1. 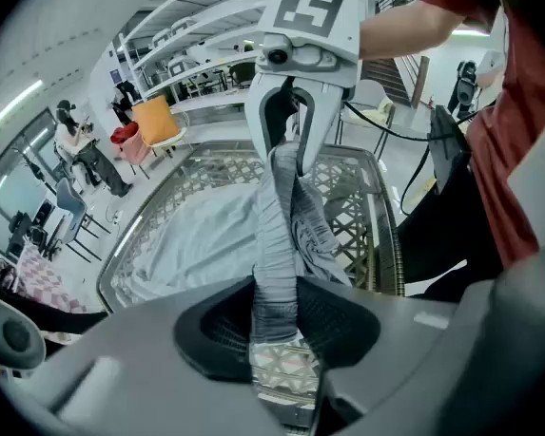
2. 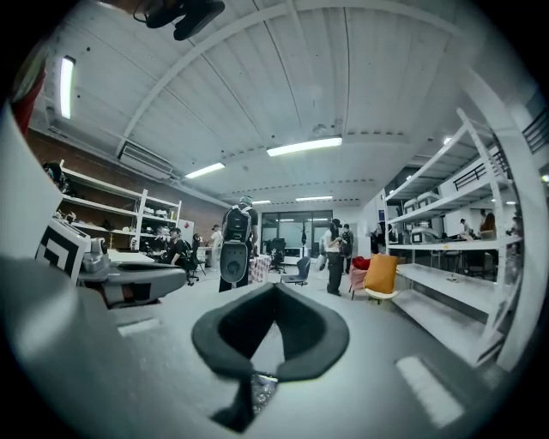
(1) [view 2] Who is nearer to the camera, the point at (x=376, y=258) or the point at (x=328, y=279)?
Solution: point at (x=376, y=258)
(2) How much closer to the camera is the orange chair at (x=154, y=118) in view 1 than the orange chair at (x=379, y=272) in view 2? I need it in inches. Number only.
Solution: 13.5
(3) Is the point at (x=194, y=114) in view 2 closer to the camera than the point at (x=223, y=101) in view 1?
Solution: No
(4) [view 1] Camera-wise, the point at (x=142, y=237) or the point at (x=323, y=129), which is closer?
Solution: point at (x=323, y=129)
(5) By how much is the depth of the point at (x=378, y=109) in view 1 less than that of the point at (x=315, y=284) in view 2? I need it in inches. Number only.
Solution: 80.5
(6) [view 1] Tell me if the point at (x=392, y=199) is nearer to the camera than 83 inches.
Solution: Yes
